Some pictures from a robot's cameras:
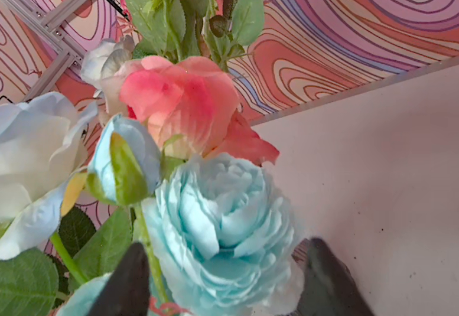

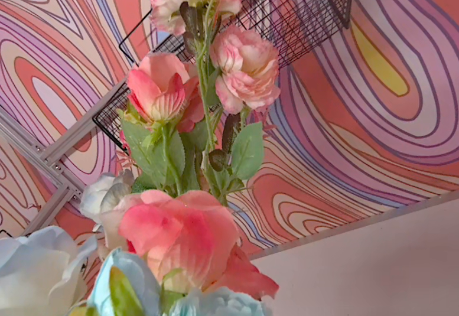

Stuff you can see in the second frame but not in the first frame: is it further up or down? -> up
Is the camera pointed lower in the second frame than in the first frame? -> no
